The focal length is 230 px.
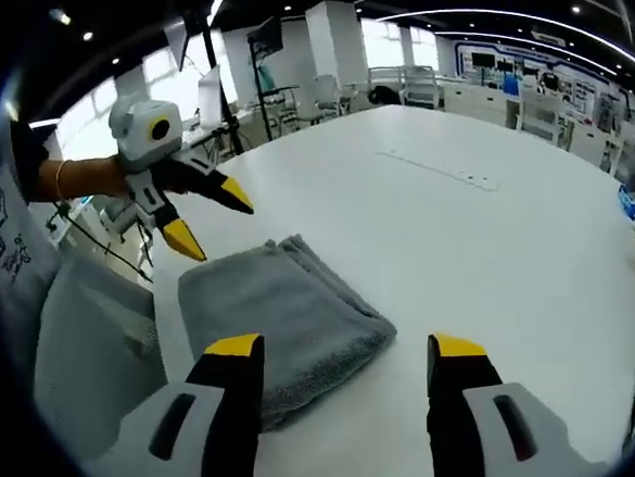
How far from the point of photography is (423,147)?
0.521 m

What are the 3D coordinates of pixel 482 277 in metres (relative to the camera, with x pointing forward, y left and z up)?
(0.216, -0.191, -0.047)

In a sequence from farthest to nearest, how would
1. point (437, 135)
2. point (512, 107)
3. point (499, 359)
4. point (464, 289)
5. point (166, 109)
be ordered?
point (512, 107) → point (437, 135) → point (464, 289) → point (166, 109) → point (499, 359)

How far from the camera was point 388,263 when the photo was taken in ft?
0.883

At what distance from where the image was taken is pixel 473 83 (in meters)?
3.567

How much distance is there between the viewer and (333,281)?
0.749ft

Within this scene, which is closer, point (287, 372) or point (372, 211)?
point (287, 372)

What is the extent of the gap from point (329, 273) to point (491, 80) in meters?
6.150

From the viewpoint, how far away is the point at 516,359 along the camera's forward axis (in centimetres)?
13.5

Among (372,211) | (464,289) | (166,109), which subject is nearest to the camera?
(166,109)

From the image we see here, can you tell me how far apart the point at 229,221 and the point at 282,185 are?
0.141 meters

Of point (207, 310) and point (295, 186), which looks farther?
point (295, 186)

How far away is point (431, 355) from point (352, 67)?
4.934 meters

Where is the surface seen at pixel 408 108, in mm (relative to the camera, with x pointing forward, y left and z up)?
(937, -435, 644)

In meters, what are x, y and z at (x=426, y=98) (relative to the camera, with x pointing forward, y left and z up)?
(2.202, -1.287, 1.723)

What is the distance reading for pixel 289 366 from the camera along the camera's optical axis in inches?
6.26

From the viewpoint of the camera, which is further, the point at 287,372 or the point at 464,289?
the point at 464,289

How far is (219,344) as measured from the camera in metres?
0.092

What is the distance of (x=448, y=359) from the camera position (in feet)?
0.240

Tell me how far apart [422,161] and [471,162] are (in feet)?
0.403

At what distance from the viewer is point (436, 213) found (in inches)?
12.50

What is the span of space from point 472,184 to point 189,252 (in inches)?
18.06

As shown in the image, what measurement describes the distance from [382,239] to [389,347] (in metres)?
0.150
